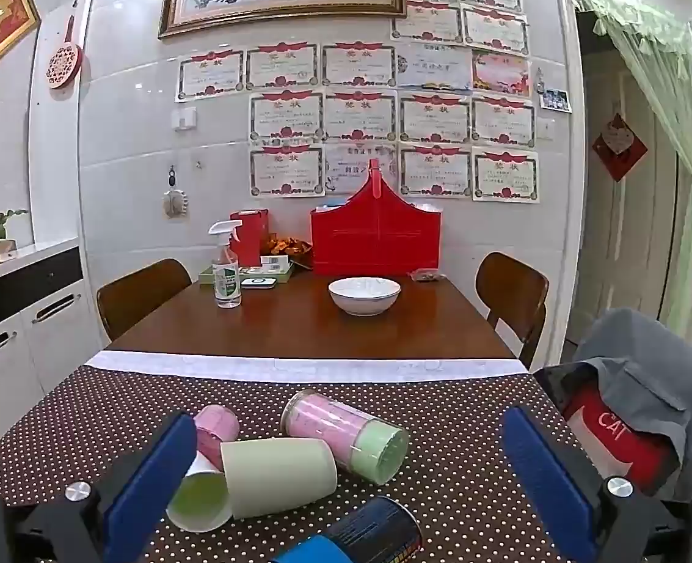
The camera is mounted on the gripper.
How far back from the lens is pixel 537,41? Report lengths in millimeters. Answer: 1146
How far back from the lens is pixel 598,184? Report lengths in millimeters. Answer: 1951
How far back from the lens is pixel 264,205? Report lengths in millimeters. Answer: 1371
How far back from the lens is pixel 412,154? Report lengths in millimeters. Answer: 1308
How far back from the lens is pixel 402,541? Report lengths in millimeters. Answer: 236
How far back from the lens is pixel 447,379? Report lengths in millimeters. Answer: 576
